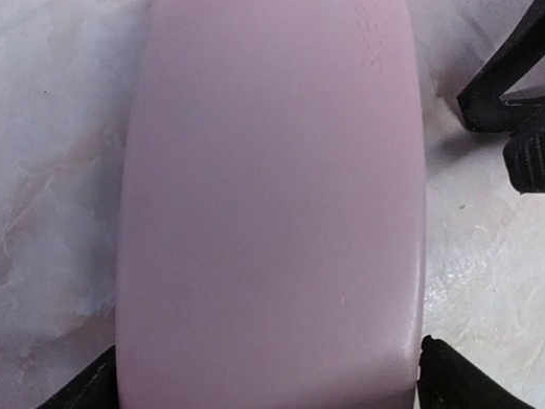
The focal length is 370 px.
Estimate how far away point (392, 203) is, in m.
0.077
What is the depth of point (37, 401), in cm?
8.9
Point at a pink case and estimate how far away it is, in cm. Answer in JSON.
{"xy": [271, 192], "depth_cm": 7.7}
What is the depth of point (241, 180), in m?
0.077
